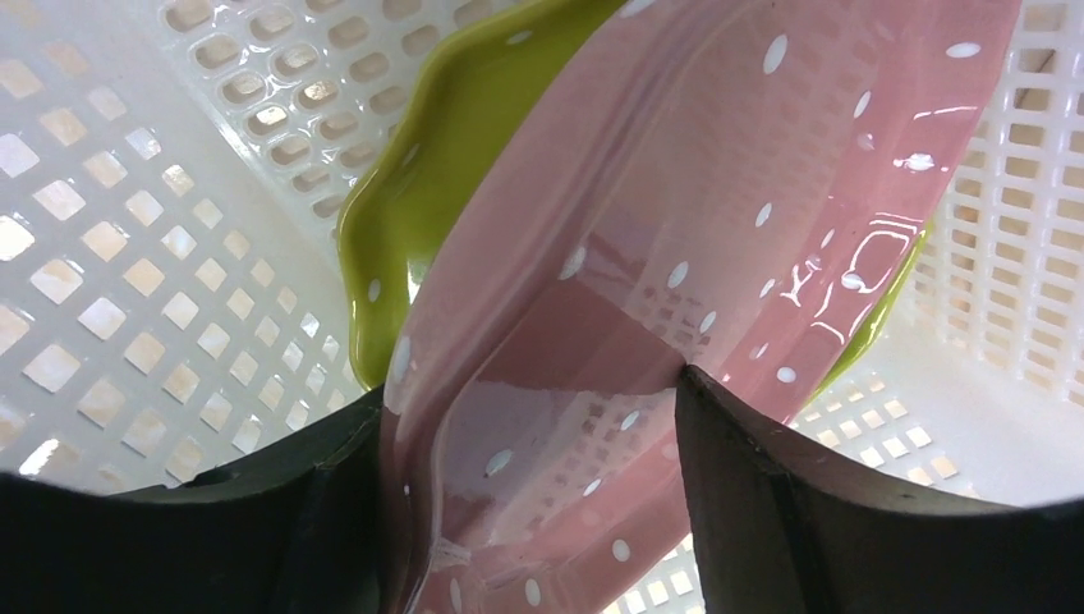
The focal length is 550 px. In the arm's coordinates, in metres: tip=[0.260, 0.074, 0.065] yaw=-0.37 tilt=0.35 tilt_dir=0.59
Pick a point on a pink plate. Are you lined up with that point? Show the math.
Pink plate: at (702, 205)
Spot straight below the gripper: (551, 378)
Gap right in the picture ≈ 0.030 m
Gap up in the picture ≈ 0.052 m
Picture right, in the arm's axes = (cos(yaw), sin(yaw)) = (cos(-0.37), sin(-0.37)) = (0.932, -0.362)
Picture up, in the arm's axes = (-sin(yaw), cos(yaw)) = (0.362, 0.932)
Move = gap right × picture right + gap up × picture up = 0.030 × (0.932, -0.362) + 0.052 × (0.362, 0.932) = (0.047, 0.038) m
New position = tip + move = (0.260, 0.074) + (0.047, 0.038) = (0.307, 0.112) m
Distance to move = √(0.047² + 0.038²) = 0.060 m
Lined up (within 0.02 m)? 0.060 ≥ 0.02, so no
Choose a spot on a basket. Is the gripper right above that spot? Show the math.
Basket: at (201, 115)
Spot straight below the gripper: (551, 378)
Gap right in the picture ≈ -0.085 m
Gap up in the picture ≈ 0.059 m
Picture right, in the arm's axes = (cos(yaw), sin(yaw)) = (cos(-0.37), sin(-0.37)) = (0.932, -0.362)
Picture up, in the arm's axes = (-sin(yaw), cos(yaw)) = (0.362, 0.932)
Move = gap right × picture right + gap up × picture up = -0.085 × (0.932, -0.362) + 0.059 × (0.362, 0.932) = (-0.058, 0.086) m
New position = tip + move = (0.260, 0.074) + (-0.058, 0.086) = (0.202, 0.160) m
Distance to move = √((-0.058)² + 0.086²) = 0.104 m
Lined up (within 0.02 m)? 0.104 ≥ 0.02, so no
